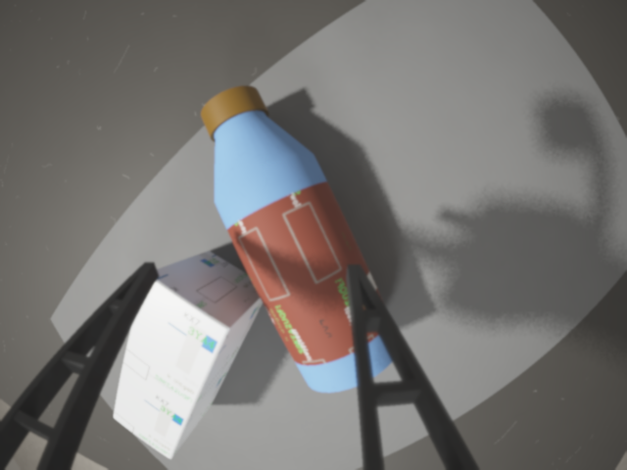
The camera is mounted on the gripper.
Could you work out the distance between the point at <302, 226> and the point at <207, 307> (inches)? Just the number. 2.0
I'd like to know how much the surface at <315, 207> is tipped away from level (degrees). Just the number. 46
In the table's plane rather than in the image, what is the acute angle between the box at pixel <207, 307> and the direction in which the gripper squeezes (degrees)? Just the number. 62
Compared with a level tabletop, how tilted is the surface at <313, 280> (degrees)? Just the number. 14
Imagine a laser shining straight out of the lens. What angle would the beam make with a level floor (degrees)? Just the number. 80
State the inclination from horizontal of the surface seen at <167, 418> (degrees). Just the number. 0
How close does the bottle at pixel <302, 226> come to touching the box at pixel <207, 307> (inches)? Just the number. 0.2
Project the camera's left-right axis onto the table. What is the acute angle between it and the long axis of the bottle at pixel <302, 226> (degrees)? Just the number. 64
